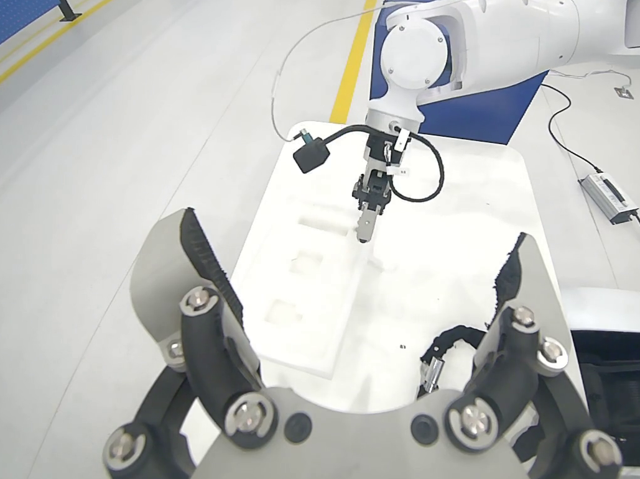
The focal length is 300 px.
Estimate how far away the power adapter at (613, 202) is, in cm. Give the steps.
Real size ≈ 28.5 cm
Opposite edges: (590, 174), (628, 220)
Size in pixels = sqrt((628 - 590)^2 + (220 - 174)^2) = 60 px
Distance = focal length * real size / size in pixels = 300 * 28.5 / 60 = 142.5 cm
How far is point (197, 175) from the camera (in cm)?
143.7
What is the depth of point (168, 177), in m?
1.42
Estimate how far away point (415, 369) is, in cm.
45.1
